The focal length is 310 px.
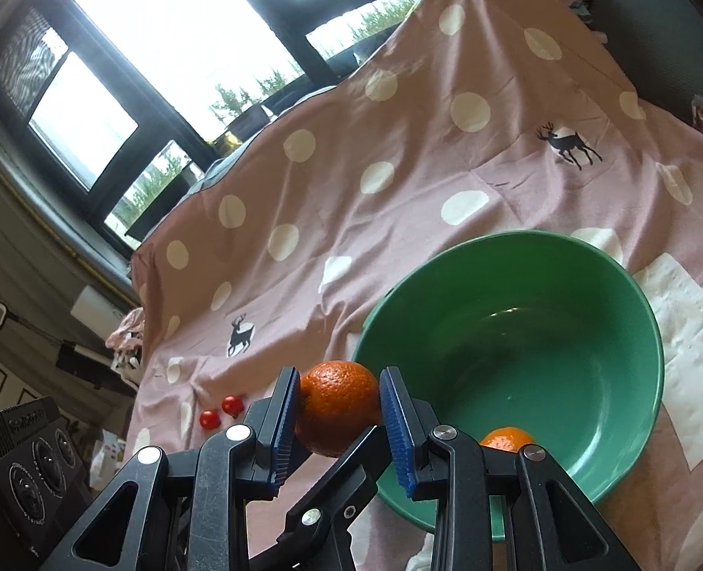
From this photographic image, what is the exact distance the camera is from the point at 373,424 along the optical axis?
0.361 ft

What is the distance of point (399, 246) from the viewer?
39.0cm

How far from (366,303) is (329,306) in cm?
4.9

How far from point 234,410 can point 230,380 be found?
4.5 centimetres

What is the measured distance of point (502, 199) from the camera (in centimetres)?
32.6

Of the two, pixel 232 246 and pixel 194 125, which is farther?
pixel 194 125

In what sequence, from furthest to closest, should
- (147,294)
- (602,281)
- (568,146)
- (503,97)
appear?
(147,294) → (503,97) → (568,146) → (602,281)

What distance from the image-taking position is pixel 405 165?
1.528ft

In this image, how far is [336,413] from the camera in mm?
107

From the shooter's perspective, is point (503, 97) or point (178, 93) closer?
point (503, 97)

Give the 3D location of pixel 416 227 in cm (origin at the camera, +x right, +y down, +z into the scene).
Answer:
(8.6, -7.7, 39.3)

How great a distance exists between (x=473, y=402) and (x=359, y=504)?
165 mm

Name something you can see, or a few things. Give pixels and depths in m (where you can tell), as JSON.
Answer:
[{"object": "bowl", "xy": [628, 354]}, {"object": "smaller orange", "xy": [507, 439], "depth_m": 0.150}]

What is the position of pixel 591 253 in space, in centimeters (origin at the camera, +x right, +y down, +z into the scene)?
(15.8, -2.3, 15.5)

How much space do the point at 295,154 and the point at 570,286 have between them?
1.684 feet

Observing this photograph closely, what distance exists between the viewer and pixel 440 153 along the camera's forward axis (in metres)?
0.439

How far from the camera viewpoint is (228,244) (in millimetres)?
615

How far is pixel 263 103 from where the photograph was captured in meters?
1.092
